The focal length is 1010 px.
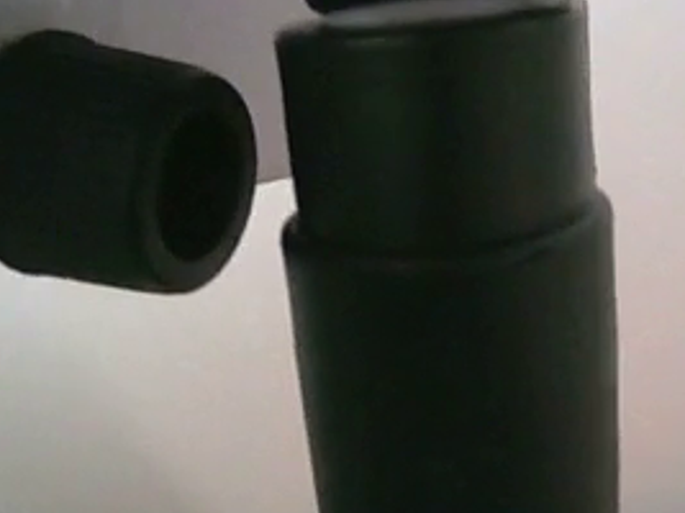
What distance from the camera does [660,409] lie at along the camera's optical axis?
789 millimetres

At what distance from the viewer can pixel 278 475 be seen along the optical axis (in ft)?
2.58

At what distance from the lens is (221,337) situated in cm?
75.1

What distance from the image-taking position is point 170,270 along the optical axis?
7.1 centimetres

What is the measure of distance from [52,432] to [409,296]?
748mm

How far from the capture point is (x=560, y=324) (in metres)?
0.06

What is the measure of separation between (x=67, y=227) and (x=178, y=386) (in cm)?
70.5

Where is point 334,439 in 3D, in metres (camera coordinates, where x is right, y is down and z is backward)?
(0.000, 0.013, -0.068)

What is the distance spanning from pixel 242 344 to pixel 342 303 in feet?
2.29

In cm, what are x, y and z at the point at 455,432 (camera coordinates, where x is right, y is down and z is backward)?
(0.7, 1.1, -6.3)

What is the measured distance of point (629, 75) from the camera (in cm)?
71.3

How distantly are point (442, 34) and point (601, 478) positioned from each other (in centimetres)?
3.3

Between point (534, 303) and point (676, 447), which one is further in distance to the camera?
point (676, 447)

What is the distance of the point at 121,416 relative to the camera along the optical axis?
76.4 cm

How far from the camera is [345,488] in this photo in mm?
69

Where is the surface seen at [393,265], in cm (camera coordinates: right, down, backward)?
(0.3, 0.1, -6.1)

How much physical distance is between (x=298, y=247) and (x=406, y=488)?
0.056 feet

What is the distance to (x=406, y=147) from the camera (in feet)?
0.19

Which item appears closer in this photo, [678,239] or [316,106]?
[316,106]

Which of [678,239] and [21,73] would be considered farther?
[678,239]
